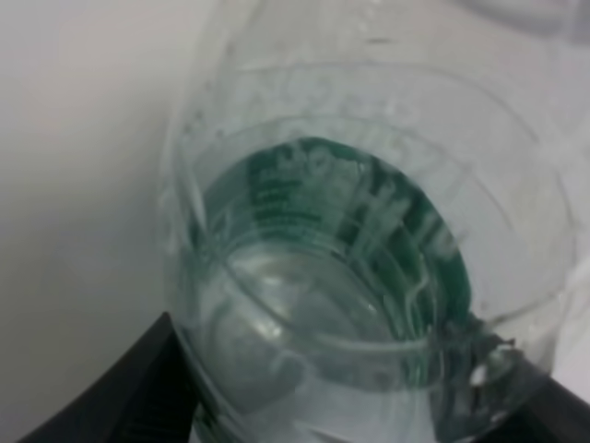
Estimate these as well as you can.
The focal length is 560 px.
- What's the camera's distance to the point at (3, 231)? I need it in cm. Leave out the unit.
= 15.9
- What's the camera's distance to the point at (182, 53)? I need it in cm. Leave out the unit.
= 21.9
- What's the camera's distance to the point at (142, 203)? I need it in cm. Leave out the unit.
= 17.6
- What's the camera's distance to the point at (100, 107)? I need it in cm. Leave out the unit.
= 19.3
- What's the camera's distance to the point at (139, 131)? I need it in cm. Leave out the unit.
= 19.2
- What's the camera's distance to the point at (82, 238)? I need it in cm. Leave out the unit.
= 16.4
